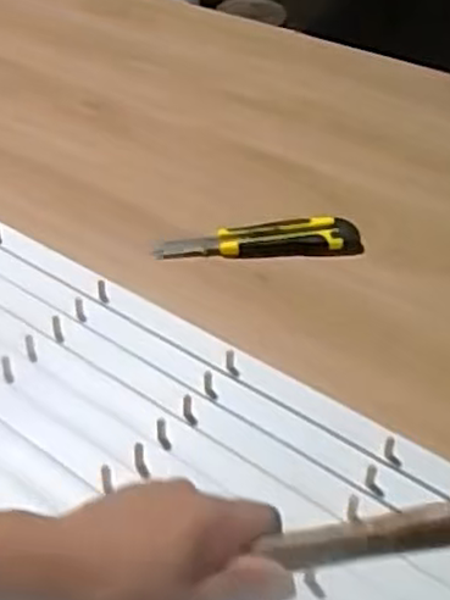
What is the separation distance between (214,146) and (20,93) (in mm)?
293

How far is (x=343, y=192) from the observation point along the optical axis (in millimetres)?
865

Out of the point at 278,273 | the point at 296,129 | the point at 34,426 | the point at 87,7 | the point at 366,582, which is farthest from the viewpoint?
the point at 87,7

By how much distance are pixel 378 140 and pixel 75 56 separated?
0.468 meters

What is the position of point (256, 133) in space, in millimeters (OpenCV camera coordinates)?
(41, -211, 970)

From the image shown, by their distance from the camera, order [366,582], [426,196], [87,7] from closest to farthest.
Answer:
[366,582]
[426,196]
[87,7]

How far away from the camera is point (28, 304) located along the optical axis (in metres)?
0.665

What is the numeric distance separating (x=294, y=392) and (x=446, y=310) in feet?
0.696

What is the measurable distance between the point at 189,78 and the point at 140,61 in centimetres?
8.9

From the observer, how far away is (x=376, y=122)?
3.244 ft

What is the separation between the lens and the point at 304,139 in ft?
3.131

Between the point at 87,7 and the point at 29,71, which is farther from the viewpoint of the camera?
the point at 87,7

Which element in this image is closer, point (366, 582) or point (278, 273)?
point (366, 582)

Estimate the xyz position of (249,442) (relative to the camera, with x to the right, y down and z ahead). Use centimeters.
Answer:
(1.6, 9.4, 58.4)

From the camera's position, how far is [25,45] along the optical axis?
1.109 m

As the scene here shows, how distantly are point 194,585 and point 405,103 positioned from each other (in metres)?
0.808

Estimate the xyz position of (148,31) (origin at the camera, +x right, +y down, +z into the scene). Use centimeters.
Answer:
(-12.1, -42.6, 118.0)

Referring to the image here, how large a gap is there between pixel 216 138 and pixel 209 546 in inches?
25.63

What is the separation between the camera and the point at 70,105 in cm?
99.9

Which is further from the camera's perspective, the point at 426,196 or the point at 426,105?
the point at 426,105

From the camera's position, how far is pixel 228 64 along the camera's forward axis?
110.1 centimetres

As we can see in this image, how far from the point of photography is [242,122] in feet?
3.236

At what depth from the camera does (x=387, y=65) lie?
1.118 metres
